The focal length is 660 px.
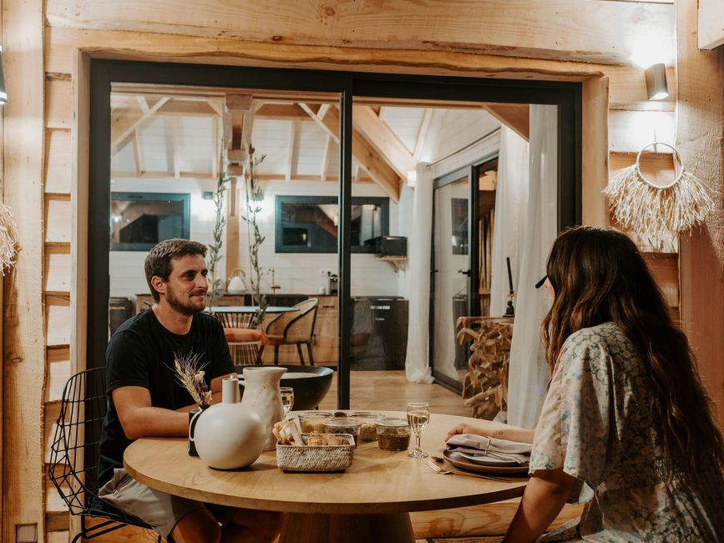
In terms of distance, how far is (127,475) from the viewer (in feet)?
6.33

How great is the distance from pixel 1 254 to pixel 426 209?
342 cm

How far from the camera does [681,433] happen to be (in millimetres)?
1337

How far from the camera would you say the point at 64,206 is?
2.66 metres

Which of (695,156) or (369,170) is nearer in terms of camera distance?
(695,156)

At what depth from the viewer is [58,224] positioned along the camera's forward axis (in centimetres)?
265

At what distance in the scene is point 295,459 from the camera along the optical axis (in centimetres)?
149

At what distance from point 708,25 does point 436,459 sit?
243cm

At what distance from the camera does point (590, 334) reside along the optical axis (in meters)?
1.39

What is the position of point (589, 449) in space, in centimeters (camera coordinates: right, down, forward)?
(46, 36, 133)

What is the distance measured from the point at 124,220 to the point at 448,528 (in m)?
2.50

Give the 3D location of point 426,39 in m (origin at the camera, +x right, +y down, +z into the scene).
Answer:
(0.28, -1.00, 2.85)

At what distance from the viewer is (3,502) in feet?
8.38

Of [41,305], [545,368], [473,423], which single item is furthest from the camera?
[545,368]

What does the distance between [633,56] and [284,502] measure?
2.62 m

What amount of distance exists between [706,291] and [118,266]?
270cm

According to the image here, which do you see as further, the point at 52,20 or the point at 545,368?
the point at 545,368

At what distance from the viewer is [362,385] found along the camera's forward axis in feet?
12.1

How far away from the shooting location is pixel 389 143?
440 cm

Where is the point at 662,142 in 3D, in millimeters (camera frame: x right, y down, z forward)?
(1367, -587, 3005)

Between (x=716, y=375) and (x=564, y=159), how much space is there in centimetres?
119

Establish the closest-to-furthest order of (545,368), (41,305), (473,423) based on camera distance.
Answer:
(473,423) < (41,305) < (545,368)

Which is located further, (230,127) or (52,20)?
(230,127)
